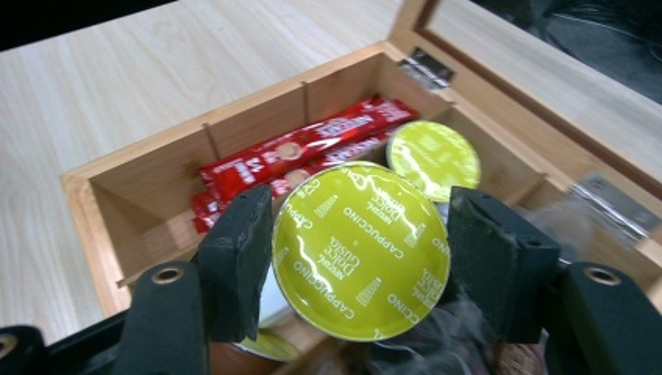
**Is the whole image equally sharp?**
No, some parts are blurry.

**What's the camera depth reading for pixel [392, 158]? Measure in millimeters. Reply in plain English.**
Looks like 189 millimeters.

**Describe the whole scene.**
An open wooden box with compartments and a hinged lid sits on a pale wood-grain surface. Inside are red sachets, capsules with yellow-green lids and some clear plastic wrapping. In the foreground, two black gripper fingers hold a capsule with its printed lid facing the camera.

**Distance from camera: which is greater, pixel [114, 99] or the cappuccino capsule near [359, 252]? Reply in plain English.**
I'd go with pixel [114, 99].

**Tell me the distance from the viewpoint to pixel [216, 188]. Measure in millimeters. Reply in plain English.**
Roughly 207 millimeters.

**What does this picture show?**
A black gripper holds a yellow-green cappuccino capsule above an open wooden box containing red sachets and more capsules.

